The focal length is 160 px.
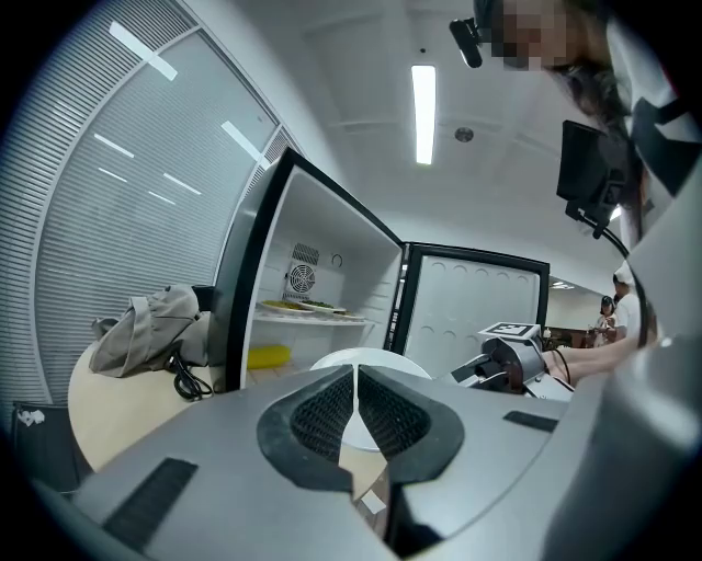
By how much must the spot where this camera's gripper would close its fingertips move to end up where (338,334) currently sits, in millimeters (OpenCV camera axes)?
(-59, 134, 456)

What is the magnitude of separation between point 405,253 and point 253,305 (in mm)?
415

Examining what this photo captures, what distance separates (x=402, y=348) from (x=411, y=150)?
310.7 cm

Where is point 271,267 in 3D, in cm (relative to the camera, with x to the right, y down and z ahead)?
(-21.4, -3.6, 41.1)

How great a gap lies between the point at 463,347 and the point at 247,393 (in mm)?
476

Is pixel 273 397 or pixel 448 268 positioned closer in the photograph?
pixel 273 397

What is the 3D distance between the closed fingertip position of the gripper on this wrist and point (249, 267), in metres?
0.177

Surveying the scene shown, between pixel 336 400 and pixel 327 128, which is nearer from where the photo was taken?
pixel 336 400

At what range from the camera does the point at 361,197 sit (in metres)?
3.280

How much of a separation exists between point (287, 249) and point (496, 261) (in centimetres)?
57.3

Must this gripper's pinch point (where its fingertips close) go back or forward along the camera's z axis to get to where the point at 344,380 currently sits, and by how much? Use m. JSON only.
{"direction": "back", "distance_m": 0.019}

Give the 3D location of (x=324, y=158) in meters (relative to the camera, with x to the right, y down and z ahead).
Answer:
(-0.392, -1.693, 1.948)

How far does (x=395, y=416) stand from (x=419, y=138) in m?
2.306

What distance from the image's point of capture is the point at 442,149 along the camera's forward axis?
2.170 m

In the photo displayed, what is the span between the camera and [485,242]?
7.305ft

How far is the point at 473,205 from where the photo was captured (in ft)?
7.676

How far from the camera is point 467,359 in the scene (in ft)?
1.186

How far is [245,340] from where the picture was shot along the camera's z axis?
19.2 centimetres

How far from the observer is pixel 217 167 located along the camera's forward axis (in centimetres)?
79.6

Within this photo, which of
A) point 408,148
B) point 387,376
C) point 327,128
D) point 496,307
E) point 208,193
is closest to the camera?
point 387,376

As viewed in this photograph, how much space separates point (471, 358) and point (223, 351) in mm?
534

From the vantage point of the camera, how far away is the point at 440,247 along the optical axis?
432 mm

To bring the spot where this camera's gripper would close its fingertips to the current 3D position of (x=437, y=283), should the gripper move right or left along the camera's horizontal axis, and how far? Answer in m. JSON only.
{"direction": "right", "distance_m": 0.224}

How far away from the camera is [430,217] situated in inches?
104.72

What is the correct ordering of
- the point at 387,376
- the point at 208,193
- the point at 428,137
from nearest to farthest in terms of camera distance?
the point at 387,376 < the point at 208,193 < the point at 428,137

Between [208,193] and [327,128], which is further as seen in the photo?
[327,128]

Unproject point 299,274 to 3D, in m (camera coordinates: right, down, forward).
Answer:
(-0.152, -0.020, 0.464)
